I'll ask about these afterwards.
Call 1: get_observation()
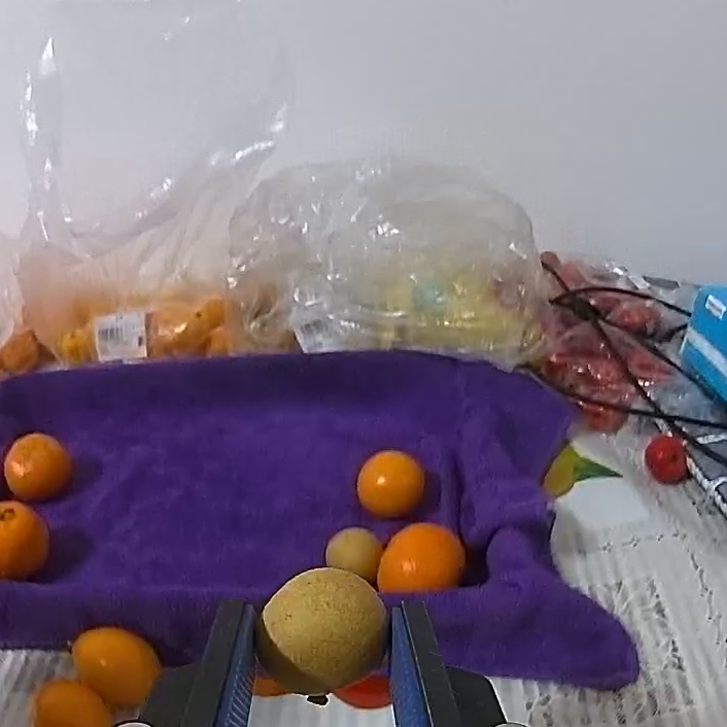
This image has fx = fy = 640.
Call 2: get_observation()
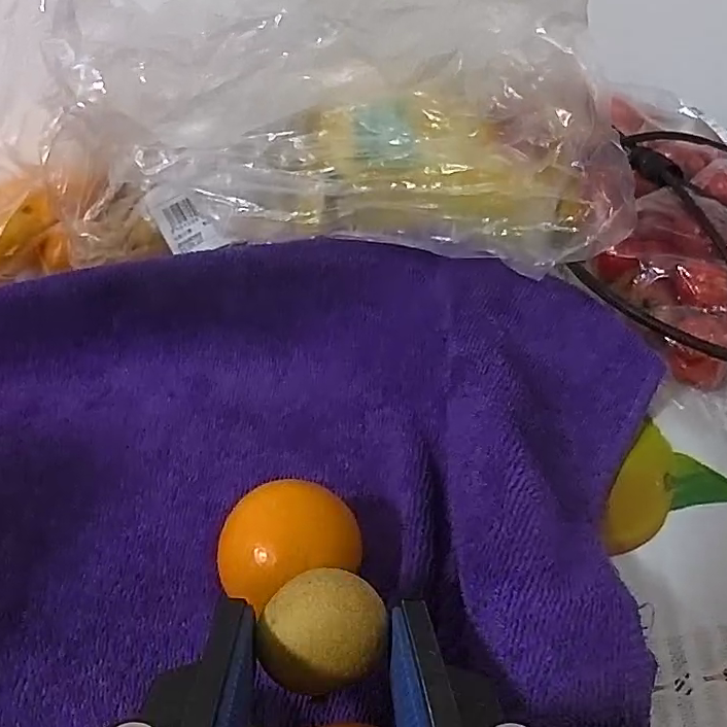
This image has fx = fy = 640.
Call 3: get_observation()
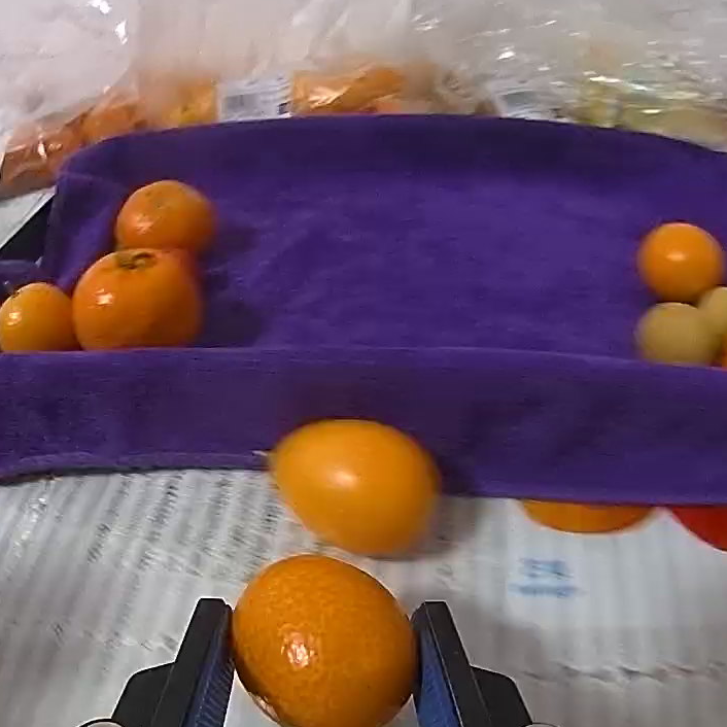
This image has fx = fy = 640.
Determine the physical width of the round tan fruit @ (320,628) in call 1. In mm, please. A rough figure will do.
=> It measures about 26 millimeters.
